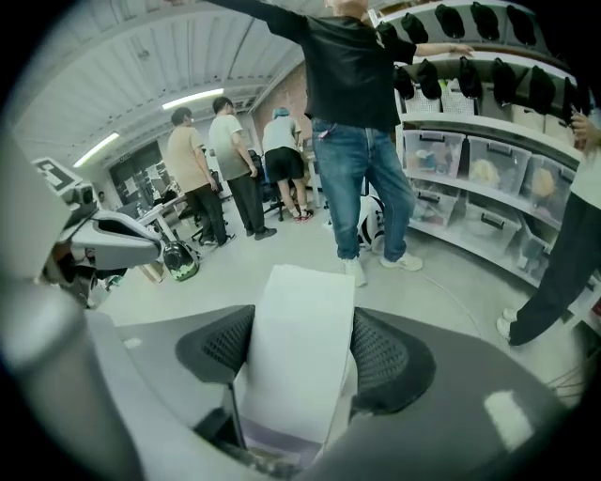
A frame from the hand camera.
distance camera pixel <349, 201>
Tell me briefly. Looks like 63.6 centimeters.
Is pixel <342, 130> less than 93 centimeters from the camera? (Y/N) Y.
Calculate the distance from pixel <413, 153> to pixel <342, 130>. Tell me briefly. They're about 76.7 centimeters apart.
Please estimate how far pixel <256, 273> lies from pixel <248, 244>. Tell me briefly. Roughly 55.7 centimeters in a straight line.
What is the Euclidean distance between pixel <254, 199> and pixel <256, 216>? Tell me briefly. ~19.3 centimeters
camera to pixel <413, 153> distance pls
Tell me briefly. The camera is 77.2 centimeters from pixel <413, 153>.
What's the z-distance of pixel <248, 244> from the camera? Tell me briefly. Roughly 163.7 centimeters from the viewpoint.
